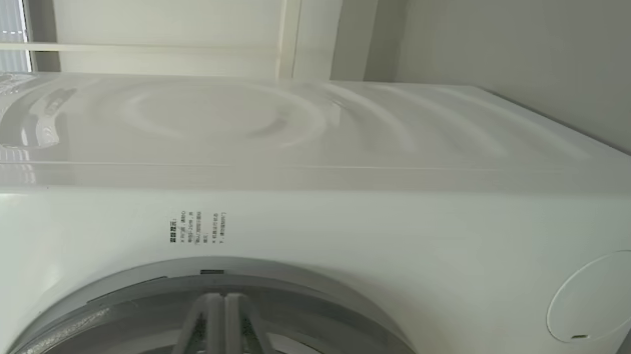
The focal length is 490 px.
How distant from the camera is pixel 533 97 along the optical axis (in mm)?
802

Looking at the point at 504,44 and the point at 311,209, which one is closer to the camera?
the point at 311,209

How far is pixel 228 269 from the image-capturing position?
0.396 meters

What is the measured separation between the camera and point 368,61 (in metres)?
1.247

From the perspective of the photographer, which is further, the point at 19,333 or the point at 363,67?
the point at 363,67

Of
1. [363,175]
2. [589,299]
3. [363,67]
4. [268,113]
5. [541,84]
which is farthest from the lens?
[363,67]

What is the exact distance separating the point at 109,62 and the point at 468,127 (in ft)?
3.361

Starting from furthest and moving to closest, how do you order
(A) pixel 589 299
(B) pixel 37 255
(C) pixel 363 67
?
1. (C) pixel 363 67
2. (A) pixel 589 299
3. (B) pixel 37 255

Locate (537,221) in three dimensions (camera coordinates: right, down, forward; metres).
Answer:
(0.189, 0.041, 0.472)

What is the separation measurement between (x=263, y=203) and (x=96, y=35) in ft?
3.704

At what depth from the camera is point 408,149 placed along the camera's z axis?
54.6 cm

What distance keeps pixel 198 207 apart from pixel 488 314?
0.998 ft

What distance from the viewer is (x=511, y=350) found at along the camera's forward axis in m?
0.530

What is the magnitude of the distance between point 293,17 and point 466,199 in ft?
3.207

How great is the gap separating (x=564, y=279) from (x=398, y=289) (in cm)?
16.2

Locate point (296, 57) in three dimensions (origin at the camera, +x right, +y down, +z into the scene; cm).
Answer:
(-5.9, -31.7, 141.5)

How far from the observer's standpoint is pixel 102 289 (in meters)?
0.381

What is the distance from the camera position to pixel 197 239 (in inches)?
15.71

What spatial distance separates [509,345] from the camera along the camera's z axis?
20.68 inches

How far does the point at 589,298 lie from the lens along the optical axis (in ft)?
1.721

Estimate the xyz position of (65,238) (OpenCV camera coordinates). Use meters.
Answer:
(-0.204, 0.047, 0.370)

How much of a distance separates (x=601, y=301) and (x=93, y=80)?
700mm

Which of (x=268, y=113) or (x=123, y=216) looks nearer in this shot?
(x=123, y=216)
